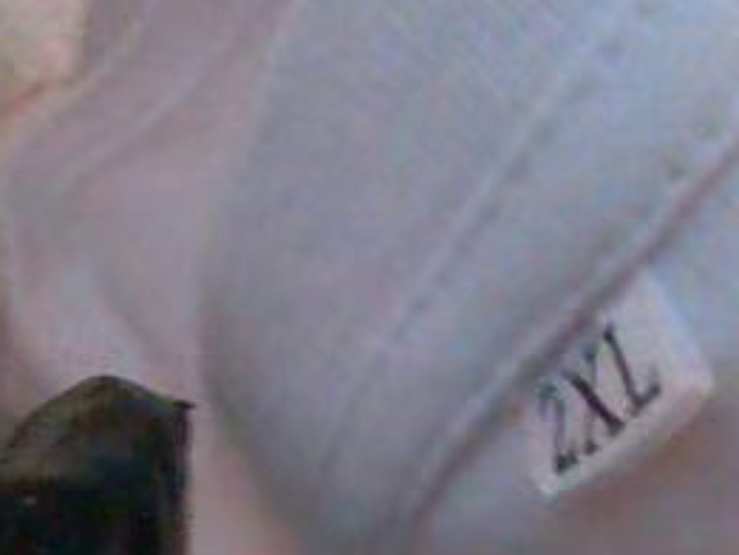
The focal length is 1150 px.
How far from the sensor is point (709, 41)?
6.2 centimetres

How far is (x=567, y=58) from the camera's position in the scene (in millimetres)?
66

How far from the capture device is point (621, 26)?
64 millimetres

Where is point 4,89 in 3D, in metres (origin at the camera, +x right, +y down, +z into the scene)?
(-0.248, -0.127, 0.781)

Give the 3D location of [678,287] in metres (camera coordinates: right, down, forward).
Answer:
(0.017, 0.001, 0.063)

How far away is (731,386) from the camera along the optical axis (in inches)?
2.42

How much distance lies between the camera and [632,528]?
0.218ft

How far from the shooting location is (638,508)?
66 mm

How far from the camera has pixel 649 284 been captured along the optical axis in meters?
0.064

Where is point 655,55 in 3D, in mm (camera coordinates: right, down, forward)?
(16, -12, 63)

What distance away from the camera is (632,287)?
2.54 inches

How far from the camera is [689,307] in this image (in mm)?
62
